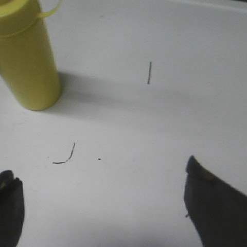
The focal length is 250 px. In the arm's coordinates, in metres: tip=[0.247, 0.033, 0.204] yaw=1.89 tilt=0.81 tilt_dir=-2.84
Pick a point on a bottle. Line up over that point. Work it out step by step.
Bottle: at (16, 52)
Where the gripper would land: (101, 218)
Offset right in the image ≈ -0.070 m
Offset up in the image ≈ 0.125 m
Image right, in the arm's axes = (cos(yaw), sin(yaw)) = (cos(1.89), sin(1.89)) = (-0.314, 0.949)
Image up, in the arm's axes = (-sin(yaw), cos(yaw)) = (-0.949, -0.314)
Move = offset right × image right + offset up × image up = -0.070 × (-0.314, 0.949) + 0.125 × (-0.949, -0.314) = (-0.097, -0.106) m
New position = tip + move = (0.247, 0.033) + (-0.097, -0.106) = (0.150, -0.073) m
Length of the move = √((-0.097)² + (-0.106)²) = 0.144 m
Lined up to begin with (within 0.02 m)? 0.144 ≥ 0.02, so no
